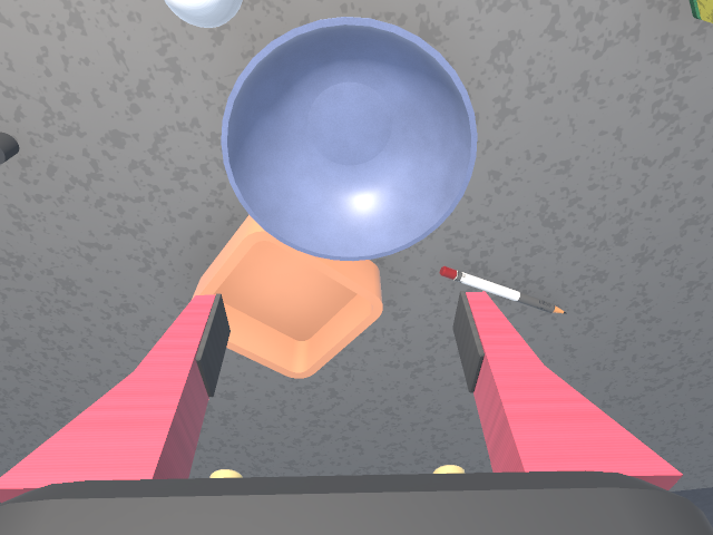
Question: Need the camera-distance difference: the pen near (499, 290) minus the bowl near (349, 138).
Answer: 73 mm.

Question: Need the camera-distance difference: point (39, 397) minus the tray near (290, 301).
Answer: 77 mm.

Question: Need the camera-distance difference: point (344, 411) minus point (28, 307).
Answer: 92 mm.

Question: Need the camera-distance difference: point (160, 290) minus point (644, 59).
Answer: 101 mm.

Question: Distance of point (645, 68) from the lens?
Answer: 259 mm.

